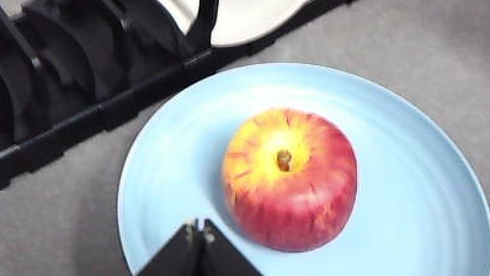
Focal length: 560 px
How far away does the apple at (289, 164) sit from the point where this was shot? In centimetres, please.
28.1 cm.
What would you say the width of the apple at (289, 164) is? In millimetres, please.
68 mm.
